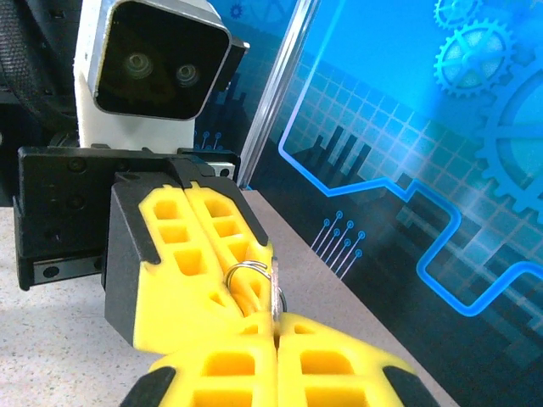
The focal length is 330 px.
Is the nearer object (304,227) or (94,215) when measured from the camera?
(94,215)

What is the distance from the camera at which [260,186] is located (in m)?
0.988

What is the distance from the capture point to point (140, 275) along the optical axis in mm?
100

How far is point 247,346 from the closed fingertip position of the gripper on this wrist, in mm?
23

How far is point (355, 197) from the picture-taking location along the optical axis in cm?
75.5

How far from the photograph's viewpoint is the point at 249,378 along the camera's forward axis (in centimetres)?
6.0

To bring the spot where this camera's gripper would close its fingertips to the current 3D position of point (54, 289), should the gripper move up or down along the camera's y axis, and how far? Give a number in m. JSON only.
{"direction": "down", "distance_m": 0.091}

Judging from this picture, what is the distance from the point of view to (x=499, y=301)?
0.557 meters

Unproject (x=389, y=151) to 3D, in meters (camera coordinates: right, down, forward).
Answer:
(0.243, -0.115, 0.688)

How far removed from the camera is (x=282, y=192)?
92.5 centimetres

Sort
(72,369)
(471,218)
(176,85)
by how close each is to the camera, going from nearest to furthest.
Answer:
1. (176,85)
2. (72,369)
3. (471,218)

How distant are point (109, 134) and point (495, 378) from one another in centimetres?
70.0

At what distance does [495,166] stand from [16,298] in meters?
0.767

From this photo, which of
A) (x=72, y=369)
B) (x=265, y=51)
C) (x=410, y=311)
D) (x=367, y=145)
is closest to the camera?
(x=72, y=369)

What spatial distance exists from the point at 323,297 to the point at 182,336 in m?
0.646

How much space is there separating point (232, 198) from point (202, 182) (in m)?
0.014

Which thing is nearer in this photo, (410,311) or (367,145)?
(410,311)

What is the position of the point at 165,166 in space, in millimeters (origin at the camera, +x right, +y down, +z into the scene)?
(-46, -17, 143)

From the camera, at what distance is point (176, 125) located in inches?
6.26

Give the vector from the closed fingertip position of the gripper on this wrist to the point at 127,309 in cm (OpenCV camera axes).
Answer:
(-5.1, 0.0, 2.0)

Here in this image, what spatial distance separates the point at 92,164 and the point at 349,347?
0.110m

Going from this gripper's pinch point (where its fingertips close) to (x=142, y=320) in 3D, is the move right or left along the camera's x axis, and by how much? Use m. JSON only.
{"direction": "left", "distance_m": 0.042}

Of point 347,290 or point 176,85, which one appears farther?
point 347,290

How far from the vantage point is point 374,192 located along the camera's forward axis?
0.719m

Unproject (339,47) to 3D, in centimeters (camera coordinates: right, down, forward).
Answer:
(15.5, -36.6, 76.1)

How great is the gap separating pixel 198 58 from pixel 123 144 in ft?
0.186

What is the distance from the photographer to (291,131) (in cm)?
88.6
